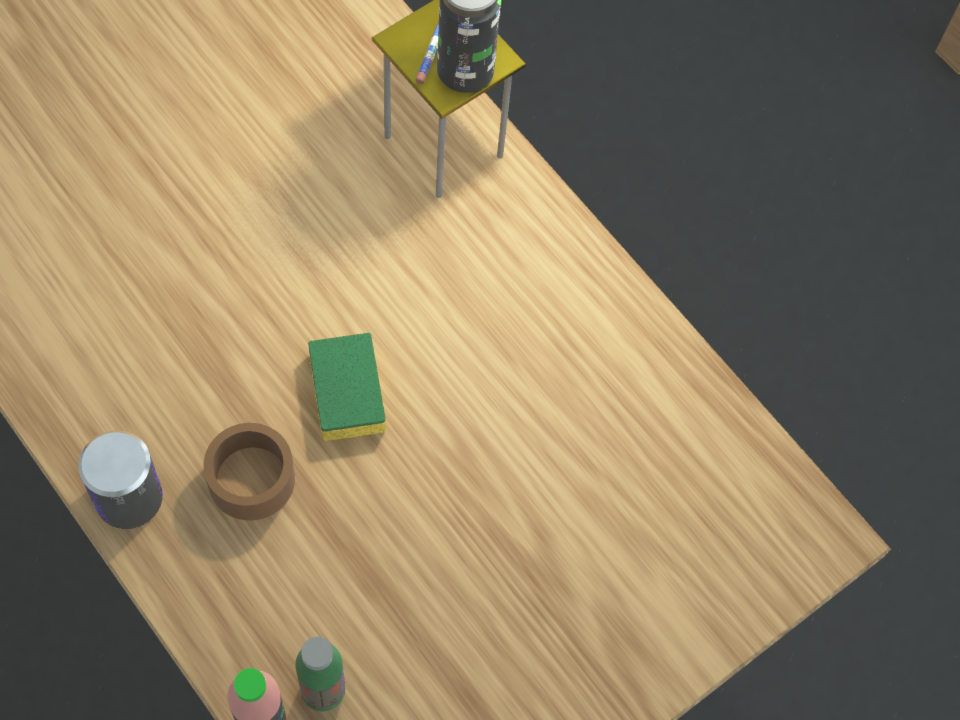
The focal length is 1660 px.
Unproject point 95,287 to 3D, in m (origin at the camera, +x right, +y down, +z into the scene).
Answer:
(-0.446, -0.084, 1.927)

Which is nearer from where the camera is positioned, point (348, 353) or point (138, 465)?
point (138, 465)

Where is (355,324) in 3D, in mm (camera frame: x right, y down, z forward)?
(-144, -41, 1923)

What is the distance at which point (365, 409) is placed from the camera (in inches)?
72.48

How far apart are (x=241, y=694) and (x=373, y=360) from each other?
0.443m

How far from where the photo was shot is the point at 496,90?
10.021 feet

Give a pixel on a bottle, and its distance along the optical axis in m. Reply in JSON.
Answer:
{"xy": [320, 674], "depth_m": 1.622}

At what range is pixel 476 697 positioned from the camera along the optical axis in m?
1.746

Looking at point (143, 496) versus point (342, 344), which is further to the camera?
point (342, 344)

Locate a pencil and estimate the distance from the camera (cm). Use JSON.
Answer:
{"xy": [428, 58], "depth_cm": 183.3}

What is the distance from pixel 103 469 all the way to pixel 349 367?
11.88 inches

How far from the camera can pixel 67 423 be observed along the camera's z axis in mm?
1854

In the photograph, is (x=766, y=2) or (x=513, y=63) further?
(x=766, y=2)

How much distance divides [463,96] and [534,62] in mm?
1292

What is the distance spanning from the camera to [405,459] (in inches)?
73.04

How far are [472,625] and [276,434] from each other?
0.296 meters

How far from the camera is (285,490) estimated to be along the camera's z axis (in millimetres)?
1796

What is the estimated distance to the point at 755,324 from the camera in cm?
287.6

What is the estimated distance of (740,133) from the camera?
3040mm
